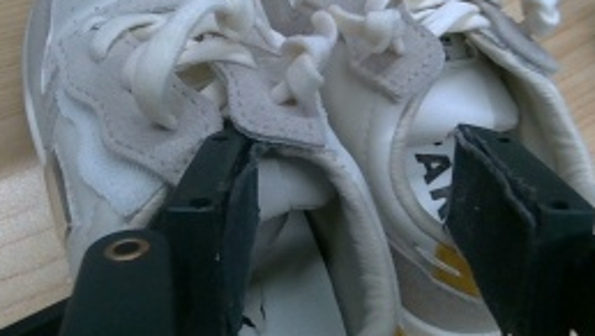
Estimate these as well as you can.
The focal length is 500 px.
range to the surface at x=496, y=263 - 3.2 inches
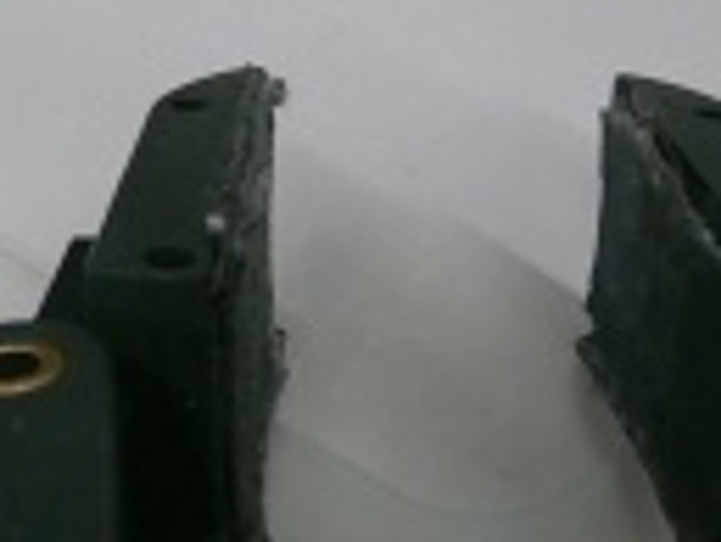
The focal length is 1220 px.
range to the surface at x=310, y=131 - 5.6 inches
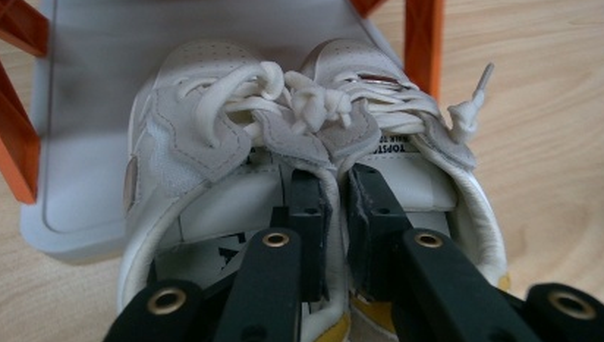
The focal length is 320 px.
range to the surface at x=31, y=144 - 6.6 inches
